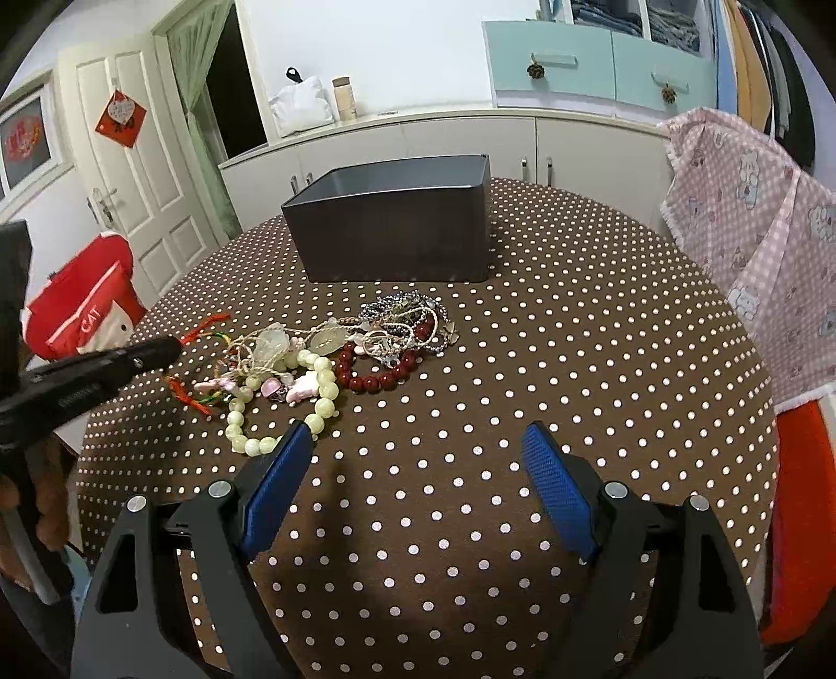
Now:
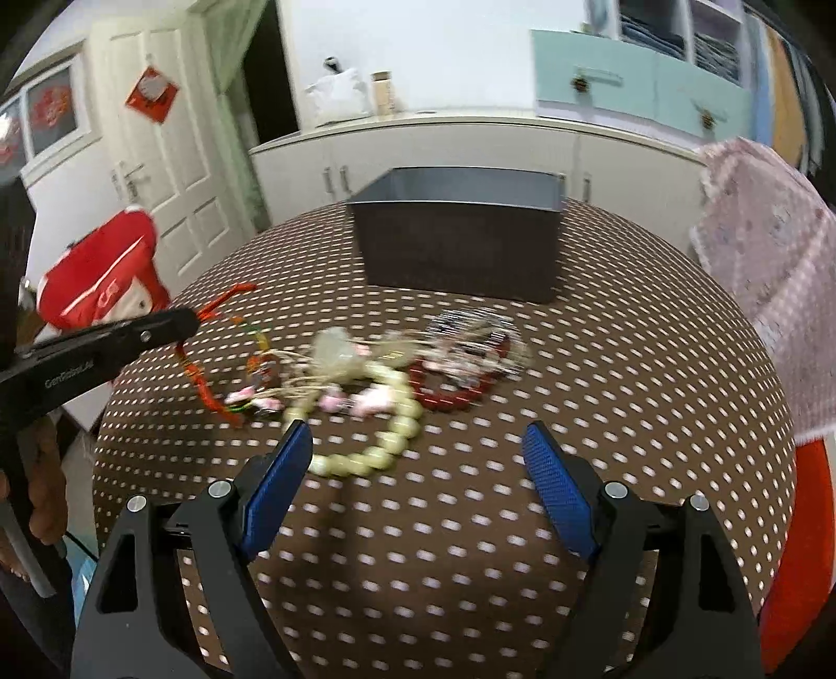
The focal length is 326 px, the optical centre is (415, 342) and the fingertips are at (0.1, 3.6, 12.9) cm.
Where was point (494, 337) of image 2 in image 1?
[418, 317]
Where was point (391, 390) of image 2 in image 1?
[318, 375]
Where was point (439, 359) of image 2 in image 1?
[366, 342]
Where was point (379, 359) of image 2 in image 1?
[311, 348]
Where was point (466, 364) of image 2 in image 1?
[390, 345]
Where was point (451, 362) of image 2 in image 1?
[376, 344]
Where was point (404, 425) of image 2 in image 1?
[322, 406]
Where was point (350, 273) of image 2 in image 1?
[295, 274]
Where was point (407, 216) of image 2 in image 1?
[334, 212]
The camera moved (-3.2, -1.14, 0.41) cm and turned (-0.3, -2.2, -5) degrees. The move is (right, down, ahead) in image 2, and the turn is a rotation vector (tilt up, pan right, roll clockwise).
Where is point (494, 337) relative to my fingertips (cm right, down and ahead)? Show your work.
Same point in image 1: (418, 317)
Lens distortion: small
Without the rotation = (418, 317) rotated by (0.3, 2.2, 5) degrees = (433, 316)
Disparity in x = 433 − 494 = -61 px
Pixels from centre = 433 − 415 = 18 px
Depth = (focal length × move right − pixels from centre × move ahead) / disparity = (326 × (-3.2) − 18 × 0.41) / (-61) = (-1043.2 − 7.38) / (-61) = -1050.58 / (-61) = 17.2 cm
Right of the camera = (x − centre x) × depth / focal length = (494 − 415) × 17.2 / 326 = 4.2 cm
Down from the camera = (y − centre y) × depth / focal length = (337 − 342) × 17.2 / 326 = -0.3 cm
From the fingertips = (right, down, depth) − fingertips = (4.2, -0.3, 17.2) − (0.1, 3.6, 12.9) = (4.1, -3.9, 4.3) cm
Between the fingers? no
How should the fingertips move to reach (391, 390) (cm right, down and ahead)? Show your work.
Same point in image 1: (318, 375)
Lens distortion: small
Without the rotation = (318, 375) rotated by (0.3, 2.2, 5) degrees = (329, 365)
Disparity in x = 329 − 391 = -62 px
Pixels from centre = 329 − 415 = -86 px
Depth = (focal length × move right − pixels from centre × move ahead) / disparity = (326 × (-3.2) − (-86) × 0.41) / (-62) = (-1043.2 − (-35.26)) / (-62) = -1007.94 / (-62) = 16.3 cm
Right of the camera = (x − centre x) × depth / focal length = (391 − 415) × 16.3 / 326 = -1.2 cm
Down from the camera = (y − centre y) × depth / focal length = (390 − 342) × 16.3 / 326 = 2.4 cm
From the fingertips = (right, down, depth) − fingertips = (-1.2, 2.4, 16.3) − (0.1, 3.6, 12.9) = (-1.3, -1.2, 3.4) cm
Between the fingers? no
